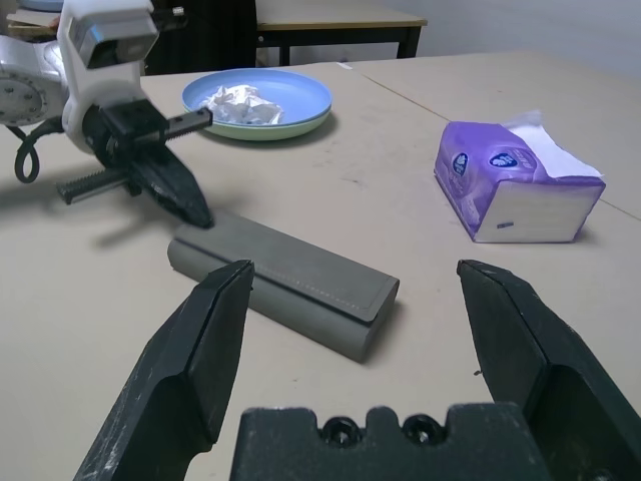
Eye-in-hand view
z offset the point at (42, 325) from the point at (610, 463)	16.7 centimeters
the point at (226, 352) z-depth	10.1 centimeters
camera range to the point at (464, 334)	25.3 centimeters
estimated depth of the point at (160, 24)	26.4 centimeters
the point at (464, 334) / the point at (42, 325) distance	25.9 centimeters
the point at (569, 373) depth estimate	7.7 centimeters
depth at the point at (97, 43)	23.2 centimeters
